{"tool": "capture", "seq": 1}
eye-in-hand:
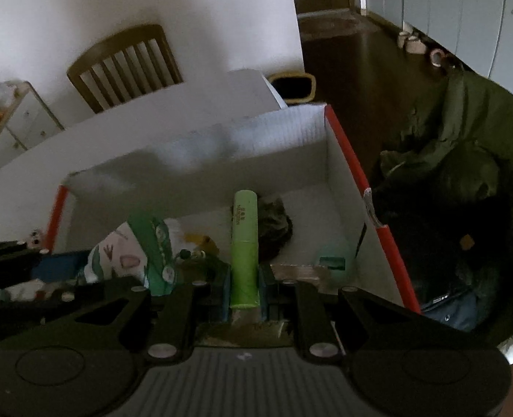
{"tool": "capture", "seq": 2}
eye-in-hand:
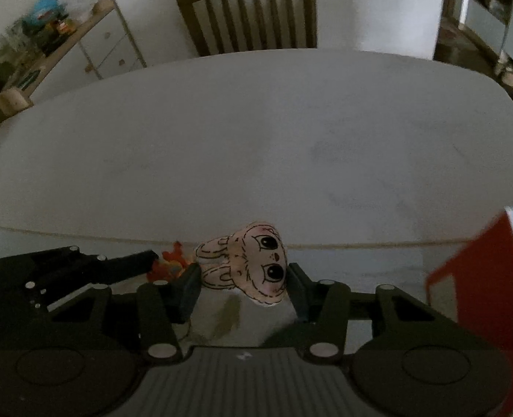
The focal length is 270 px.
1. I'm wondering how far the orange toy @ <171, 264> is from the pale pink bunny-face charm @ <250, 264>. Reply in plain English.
From the pale pink bunny-face charm @ <250, 264> to the orange toy @ <171, 264> it is 9.2 centimetres.
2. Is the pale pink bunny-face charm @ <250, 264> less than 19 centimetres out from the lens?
yes
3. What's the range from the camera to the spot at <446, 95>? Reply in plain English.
The camera sees the spot at <446, 95> at a depth of 27.1 centimetres.
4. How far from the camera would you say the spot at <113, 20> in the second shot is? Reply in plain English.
From where the picture was taken, the spot at <113, 20> in the second shot is about 75.7 centimetres away.
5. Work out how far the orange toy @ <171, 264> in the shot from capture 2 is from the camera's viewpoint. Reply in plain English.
The range from the camera to the orange toy @ <171, 264> in the shot from capture 2 is 20.3 centimetres.
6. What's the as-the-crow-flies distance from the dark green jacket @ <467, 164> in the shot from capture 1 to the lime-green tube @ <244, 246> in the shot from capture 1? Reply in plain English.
The 3D distance between the dark green jacket @ <467, 164> in the shot from capture 1 and the lime-green tube @ <244, 246> in the shot from capture 1 comes to 45.3 centimetres.
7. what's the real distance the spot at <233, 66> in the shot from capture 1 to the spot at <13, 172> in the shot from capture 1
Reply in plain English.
The vector from the spot at <233, 66> in the shot from capture 1 to the spot at <13, 172> in the shot from capture 1 has a length of 100.2 centimetres.
